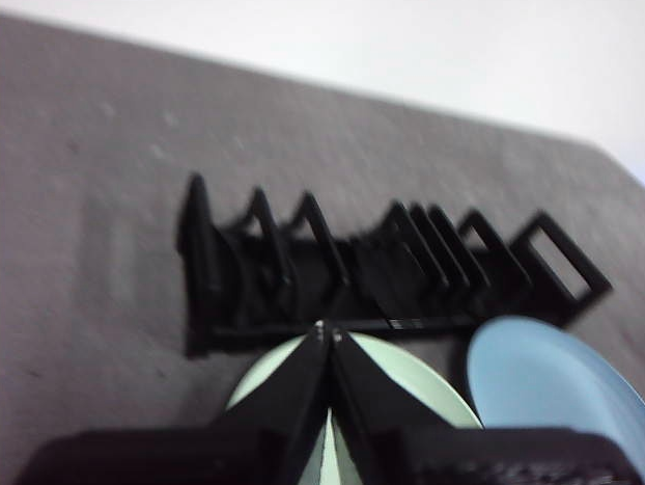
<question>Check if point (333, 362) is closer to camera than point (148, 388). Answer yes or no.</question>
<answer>yes</answer>
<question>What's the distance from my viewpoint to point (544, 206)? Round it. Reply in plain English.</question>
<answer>Point (544, 206) lies at roughly 0.75 m from the camera.</answer>
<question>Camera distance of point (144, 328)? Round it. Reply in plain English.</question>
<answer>Along the camera's viewing axis, point (144, 328) is 0.34 m out.</answer>
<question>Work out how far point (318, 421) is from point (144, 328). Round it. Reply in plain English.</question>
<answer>A string stretched from point (318, 421) to point (144, 328) would measure 0.27 m.</answer>
